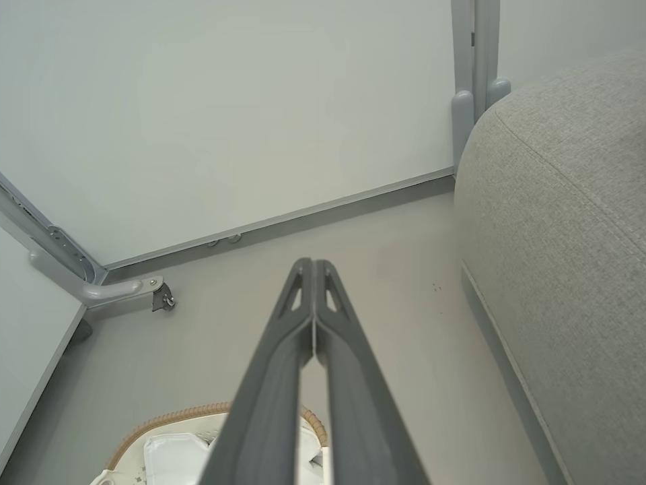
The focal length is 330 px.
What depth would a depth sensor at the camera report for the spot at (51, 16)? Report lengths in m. 0.48
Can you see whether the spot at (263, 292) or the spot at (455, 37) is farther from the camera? spot at (263, 292)
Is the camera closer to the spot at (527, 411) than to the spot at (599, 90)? No
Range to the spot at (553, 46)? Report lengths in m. 0.58
